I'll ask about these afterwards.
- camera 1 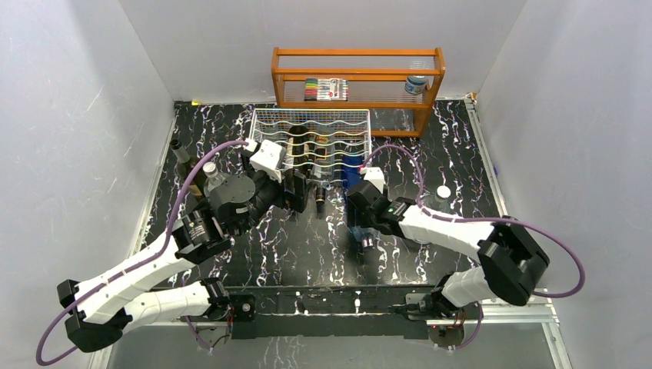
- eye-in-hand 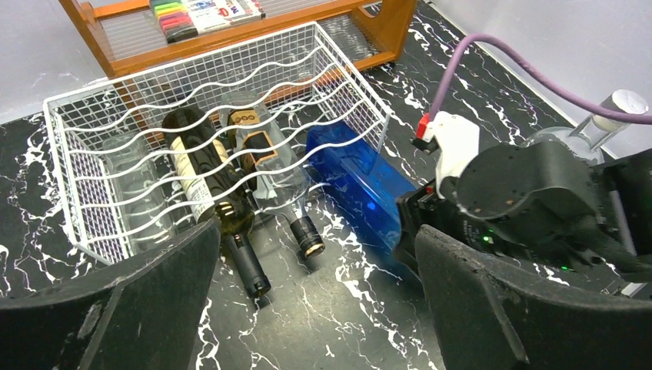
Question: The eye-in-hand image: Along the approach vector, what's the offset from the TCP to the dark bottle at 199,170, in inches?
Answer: 8 inches

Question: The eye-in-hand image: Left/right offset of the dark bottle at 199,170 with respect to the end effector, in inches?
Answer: 6 inches left

